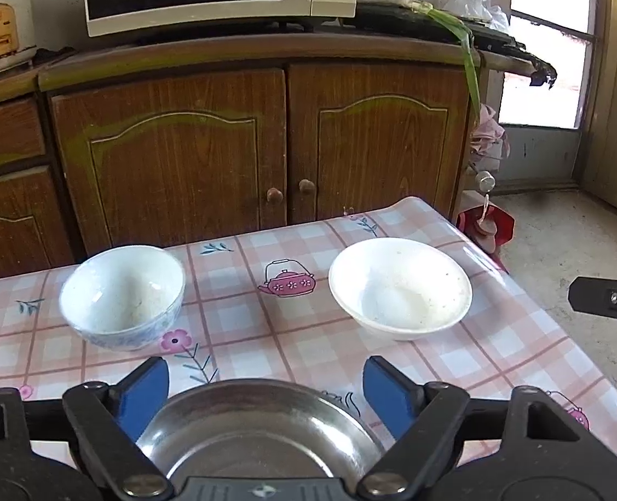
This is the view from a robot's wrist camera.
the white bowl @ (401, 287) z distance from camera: 46.7 cm.
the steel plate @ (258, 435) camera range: 30.2 cm.
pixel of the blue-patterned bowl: (120, 300)
